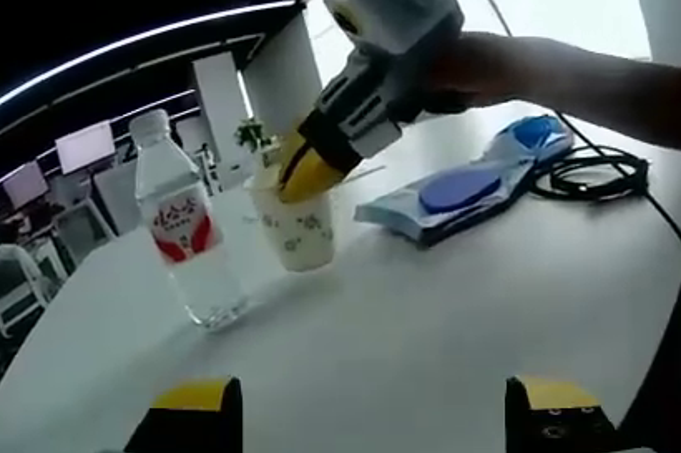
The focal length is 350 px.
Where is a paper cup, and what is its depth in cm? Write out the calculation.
Location: (298, 229)
Edges: (265, 229), (330, 203)
Apparent span = sqrt((330 - 265)**2 + (229 - 203)**2) = 70 px
True span ~ 5.8 cm
Depth = focal length * true span / apparent span = 350 * 5.8 / 70 = 29.0 cm
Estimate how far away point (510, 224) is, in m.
0.300
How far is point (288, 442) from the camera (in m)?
0.137
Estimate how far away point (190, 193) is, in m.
0.224
